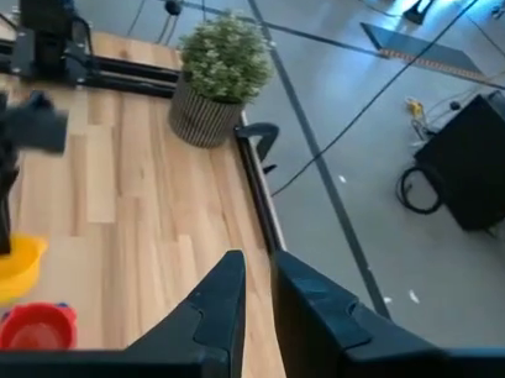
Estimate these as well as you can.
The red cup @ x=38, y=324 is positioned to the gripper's left.
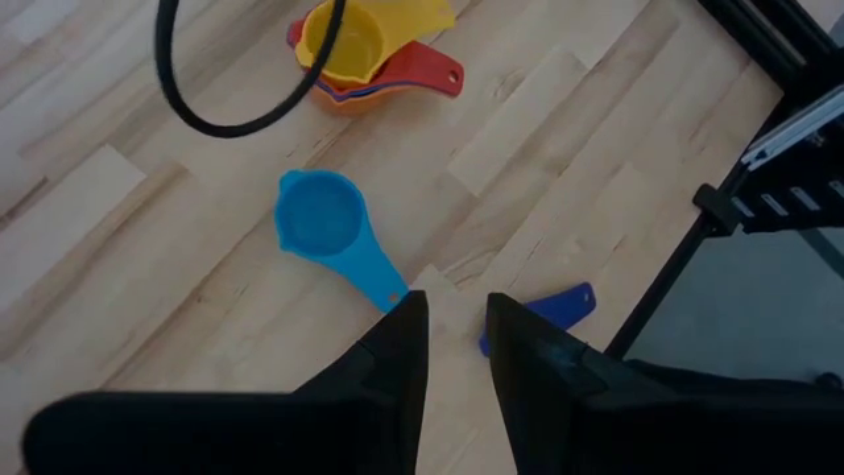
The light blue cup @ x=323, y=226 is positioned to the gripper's left.
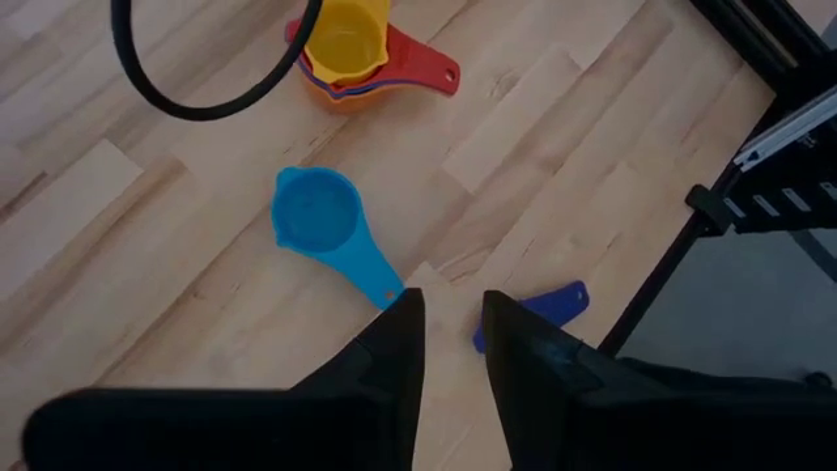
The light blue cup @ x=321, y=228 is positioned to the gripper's left.
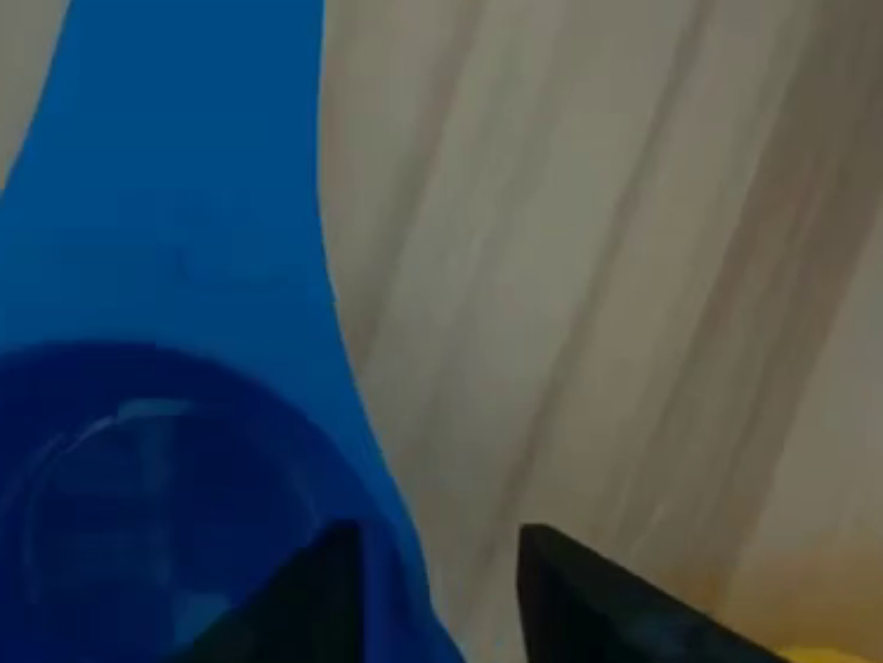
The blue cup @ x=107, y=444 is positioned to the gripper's left.
